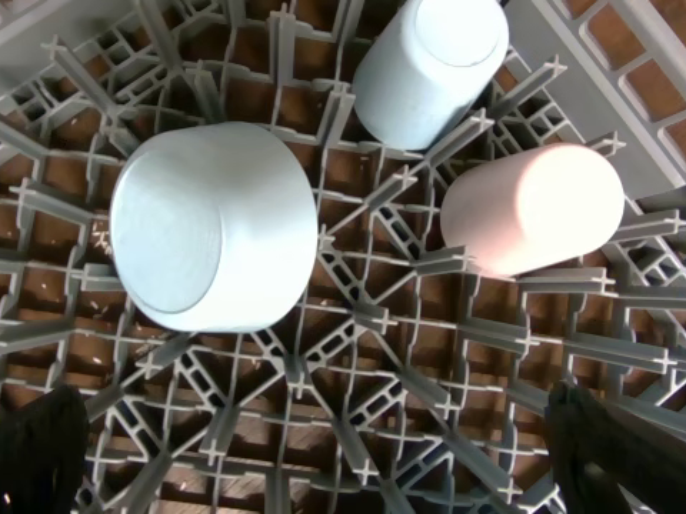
- lens-to-white cup at 213,209 distance: 0.206 m
- side shift to align with the white cup at 213,209: left 0.042 m
